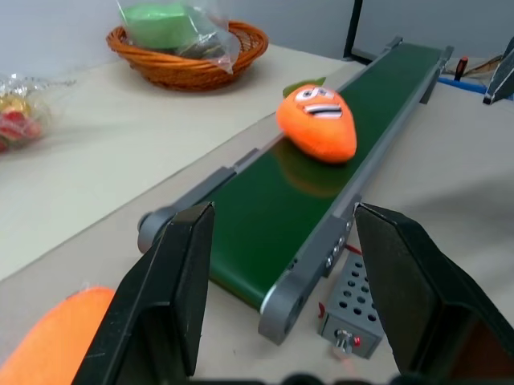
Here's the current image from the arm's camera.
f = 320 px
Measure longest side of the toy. approximately 78 millimeters
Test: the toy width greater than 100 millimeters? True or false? false
